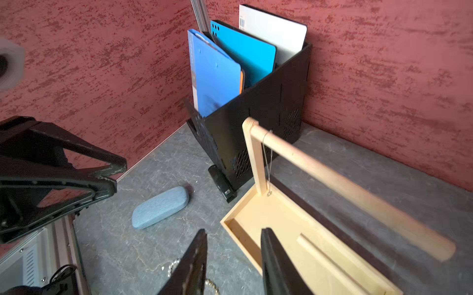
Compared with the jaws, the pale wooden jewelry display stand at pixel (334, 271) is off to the right.
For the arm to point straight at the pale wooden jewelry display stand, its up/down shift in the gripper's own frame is 15.0 cm down.
